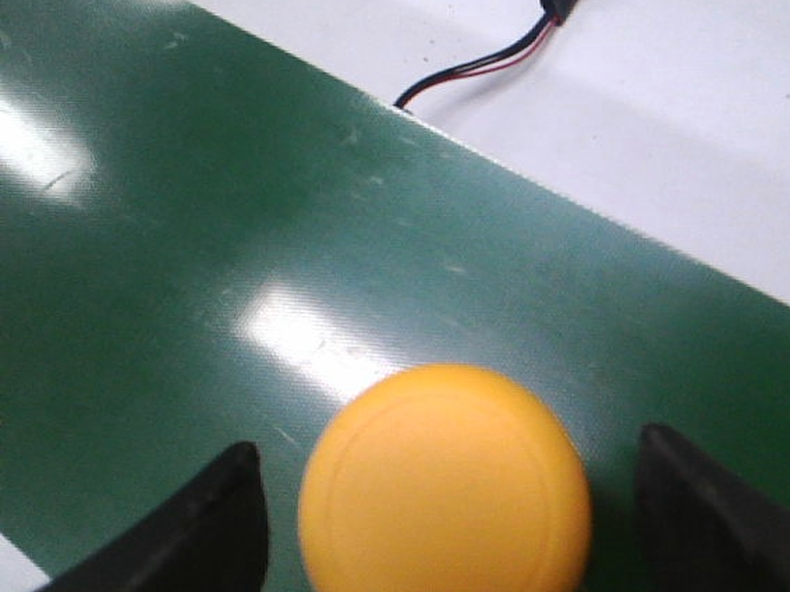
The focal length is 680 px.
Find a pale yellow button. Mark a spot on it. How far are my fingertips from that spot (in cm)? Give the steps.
Where the fingertips would meet: at (459, 488), depth ≈ 11.7 cm
Pale yellow button: at (443, 507), depth ≈ 9.9 cm
Forward = object depth − fingertip depth = 9.9 − 11.7 = -1.8 cm
Right of the fingertips ≈ -0.3 cm
Down from the fingertips ≈ -0.2 cm
Distance = √(forward² + right² + down²) = √((-1.8)² + (-0.3)² + (-0.2)²) = 1.8 cm
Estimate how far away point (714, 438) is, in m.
0.16
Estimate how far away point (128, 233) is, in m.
0.19
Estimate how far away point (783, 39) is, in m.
0.26
